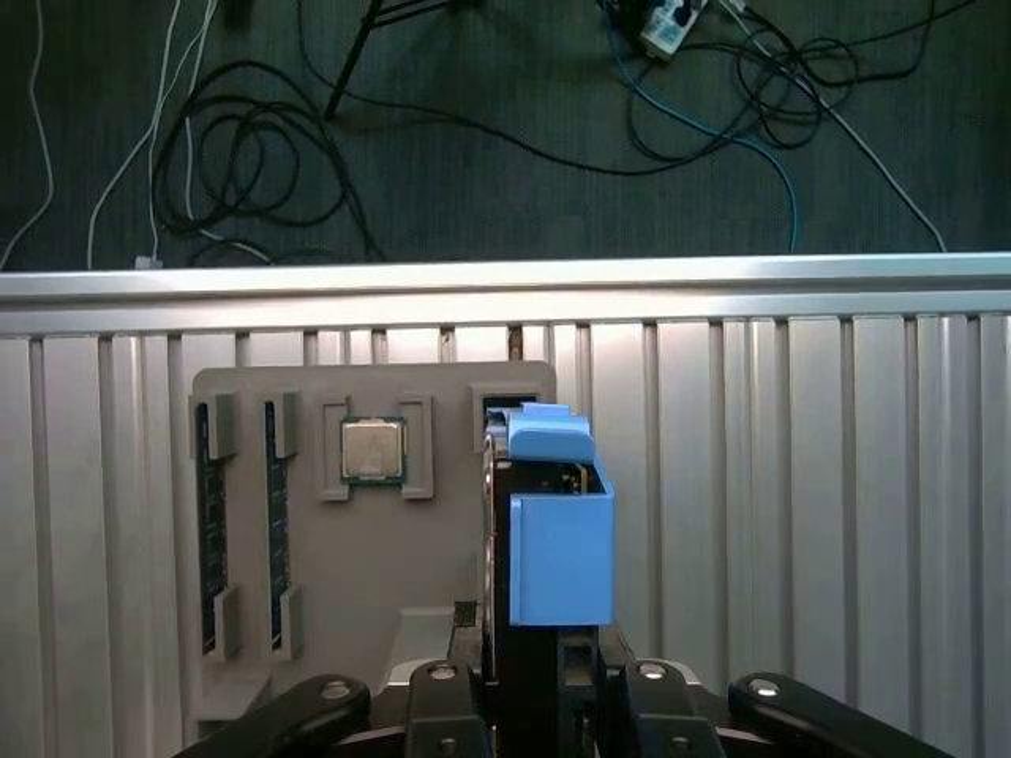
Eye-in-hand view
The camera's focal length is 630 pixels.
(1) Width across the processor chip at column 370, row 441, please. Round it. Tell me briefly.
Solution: To fit around the processor chip at column 370, row 441, the fingers should spread 3 cm.
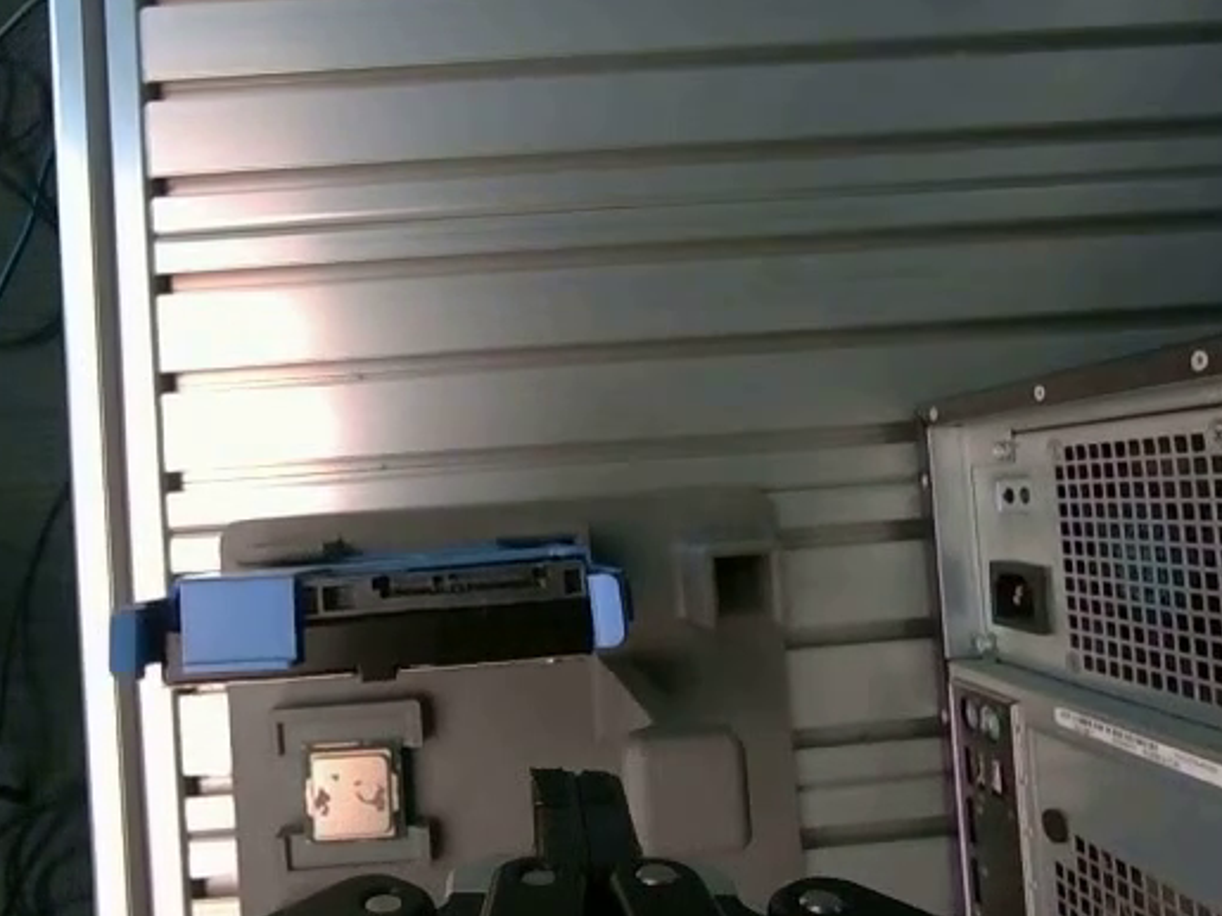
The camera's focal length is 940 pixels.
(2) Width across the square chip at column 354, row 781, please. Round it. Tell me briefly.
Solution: To fit around the square chip at column 354, row 781, the fingers should spread 3 cm.
